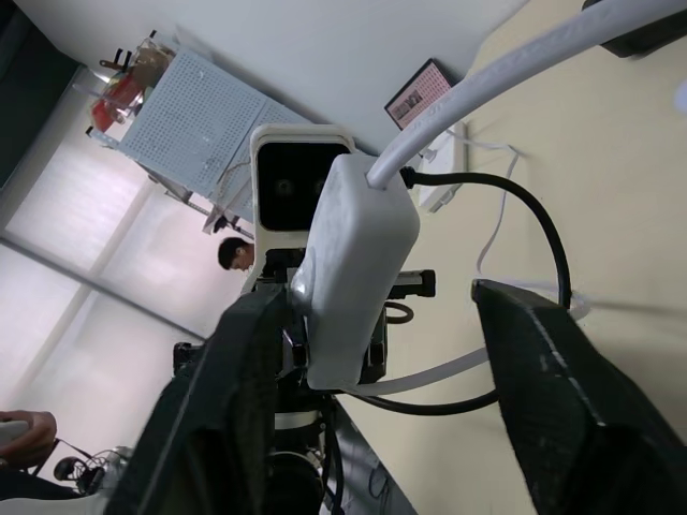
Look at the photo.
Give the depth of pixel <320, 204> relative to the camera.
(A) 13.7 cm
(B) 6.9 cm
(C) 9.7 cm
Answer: C
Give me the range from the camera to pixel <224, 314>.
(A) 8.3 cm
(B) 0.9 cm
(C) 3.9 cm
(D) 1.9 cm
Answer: A
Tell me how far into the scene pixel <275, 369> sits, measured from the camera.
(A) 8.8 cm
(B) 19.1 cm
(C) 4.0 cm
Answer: A
